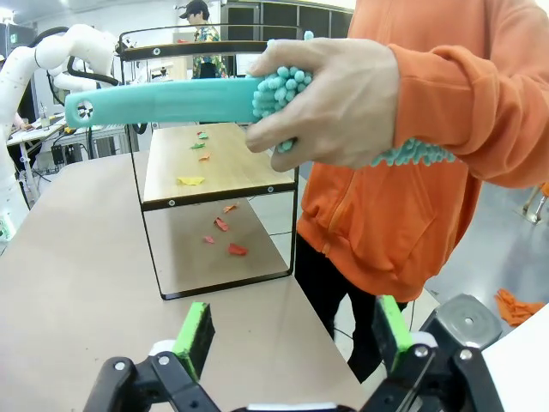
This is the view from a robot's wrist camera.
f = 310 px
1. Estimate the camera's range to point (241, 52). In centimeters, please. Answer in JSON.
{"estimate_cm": 31.0}
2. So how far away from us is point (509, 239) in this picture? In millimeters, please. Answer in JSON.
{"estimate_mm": 1938}
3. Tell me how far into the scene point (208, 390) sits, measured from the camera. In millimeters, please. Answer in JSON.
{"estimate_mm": 305}
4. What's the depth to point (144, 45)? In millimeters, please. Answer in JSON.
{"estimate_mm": 280}
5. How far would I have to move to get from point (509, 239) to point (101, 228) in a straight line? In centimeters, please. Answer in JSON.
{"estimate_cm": 261.7}
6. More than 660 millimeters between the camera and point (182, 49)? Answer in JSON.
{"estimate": false}
